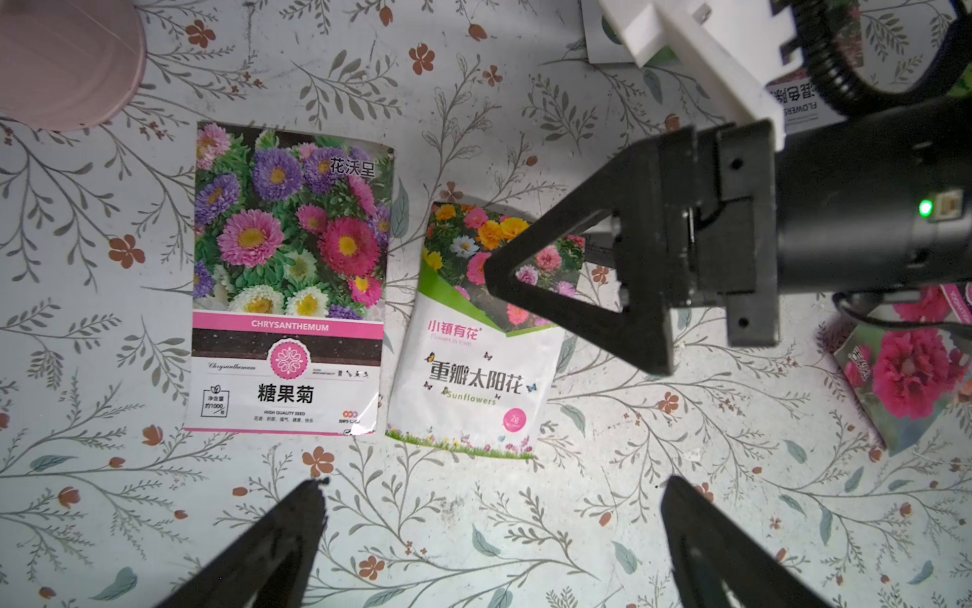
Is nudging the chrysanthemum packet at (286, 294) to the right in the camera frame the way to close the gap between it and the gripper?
yes

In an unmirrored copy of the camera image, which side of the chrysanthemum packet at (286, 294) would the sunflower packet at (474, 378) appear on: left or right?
right

